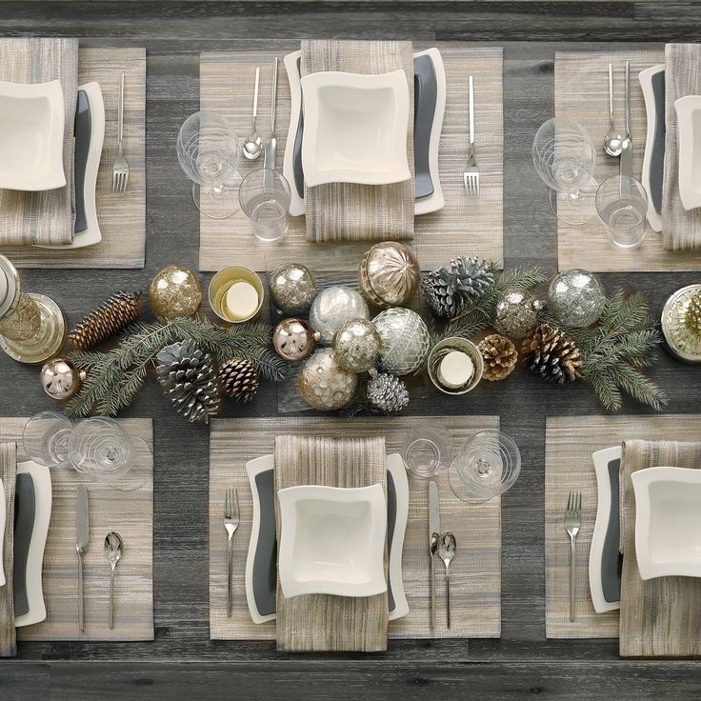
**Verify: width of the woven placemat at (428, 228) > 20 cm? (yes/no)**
yes

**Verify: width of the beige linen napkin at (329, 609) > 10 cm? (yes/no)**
yes

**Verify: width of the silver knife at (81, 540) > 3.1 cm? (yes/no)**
no

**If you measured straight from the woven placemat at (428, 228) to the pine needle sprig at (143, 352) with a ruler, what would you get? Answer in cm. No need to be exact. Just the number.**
49

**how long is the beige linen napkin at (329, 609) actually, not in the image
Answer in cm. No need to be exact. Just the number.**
33

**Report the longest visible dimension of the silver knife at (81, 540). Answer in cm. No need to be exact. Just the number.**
23

